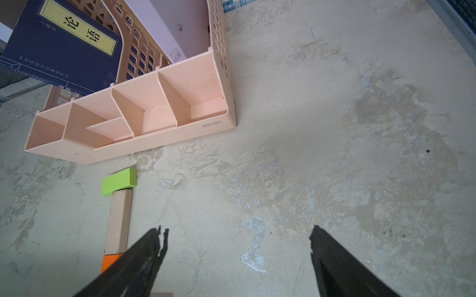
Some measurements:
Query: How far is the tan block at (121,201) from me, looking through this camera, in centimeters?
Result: 27.8 cm
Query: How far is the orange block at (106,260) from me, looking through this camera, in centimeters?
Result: 25.3 cm
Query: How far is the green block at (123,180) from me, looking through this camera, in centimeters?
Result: 29.1 cm
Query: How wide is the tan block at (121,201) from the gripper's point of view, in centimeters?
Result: 3.4 cm
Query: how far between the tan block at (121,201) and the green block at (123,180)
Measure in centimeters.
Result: 3.4 cm
